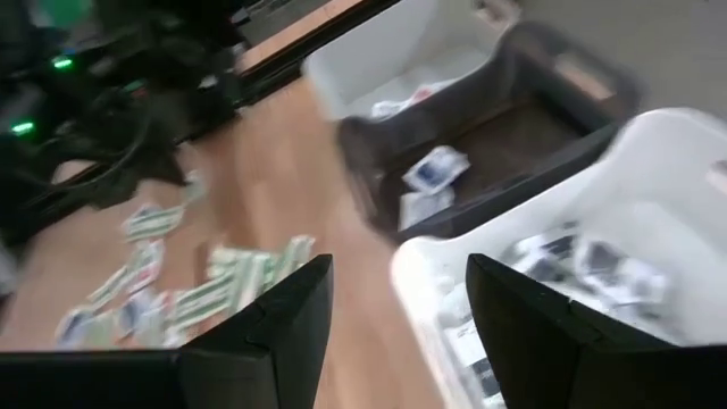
### Find the gripper-frame vertical offset from the pointing axis to the dark bin near 534,113.
1.4 cm up

### The dark bin near 534,113 — left of the gripper or not?
no

### left or right of the gripper, the white bin near 644,199?
right

### Going 40 cm along the direction the fingers point: short of the dark bin near 534,113 still?
no

